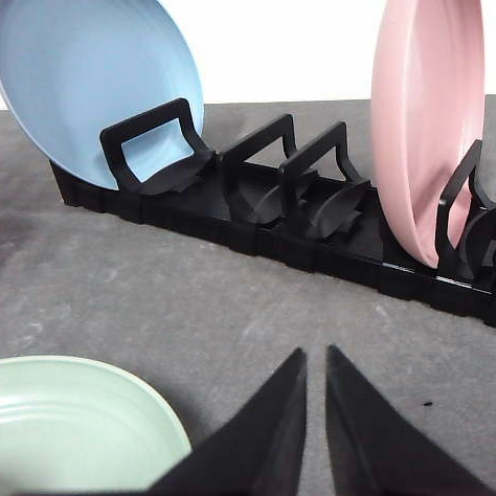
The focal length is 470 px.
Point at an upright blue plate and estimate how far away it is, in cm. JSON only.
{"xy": [87, 88], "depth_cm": 41.9}
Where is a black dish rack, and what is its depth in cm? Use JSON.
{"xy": [316, 221], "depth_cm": 35.4}
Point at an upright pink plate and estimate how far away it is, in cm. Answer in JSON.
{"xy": [425, 116], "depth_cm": 34.1}
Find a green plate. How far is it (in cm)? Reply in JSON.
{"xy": [65, 424], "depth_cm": 23.7}
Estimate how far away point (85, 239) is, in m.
0.394
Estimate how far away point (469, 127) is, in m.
0.372
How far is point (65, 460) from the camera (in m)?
0.222
